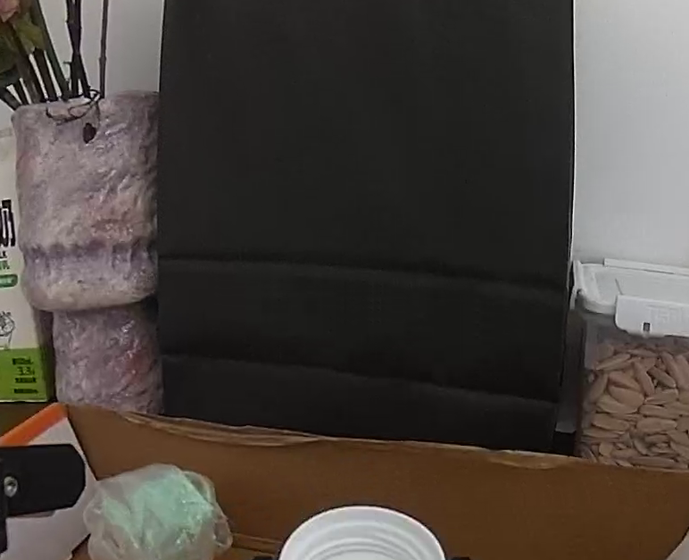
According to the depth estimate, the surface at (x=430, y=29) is 0.34 meters from the camera.
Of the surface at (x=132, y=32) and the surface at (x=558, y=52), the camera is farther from the surface at (x=132, y=32).
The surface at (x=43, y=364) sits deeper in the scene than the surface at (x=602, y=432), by 0.17 meters.
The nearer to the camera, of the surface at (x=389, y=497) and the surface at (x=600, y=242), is the surface at (x=389, y=497).
